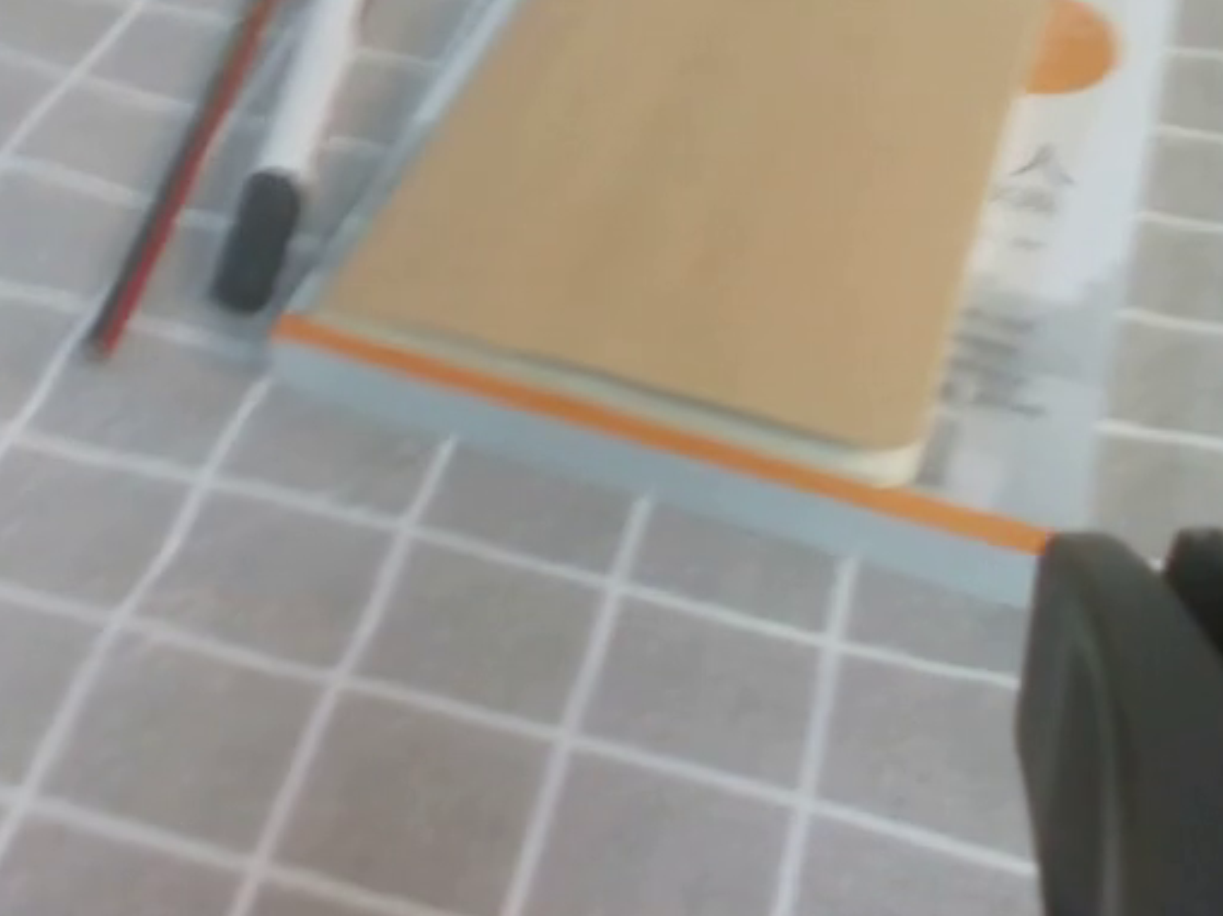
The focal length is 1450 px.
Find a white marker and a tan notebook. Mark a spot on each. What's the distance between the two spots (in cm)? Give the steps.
White marker: at (275, 193), depth ≈ 37.3 cm
Tan notebook: at (690, 205), depth ≈ 35.1 cm
Offset across the image ≈ 10.5 cm
Depth offset = 37.3 - 35.1 = 2.2 cm
Total distance = √(offset across the image² + depth offset²) = √(10.5² + 2.2²) = 10.7 cm
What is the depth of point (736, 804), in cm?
28.1
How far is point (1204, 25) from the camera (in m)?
0.450
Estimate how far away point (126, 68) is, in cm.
41.9
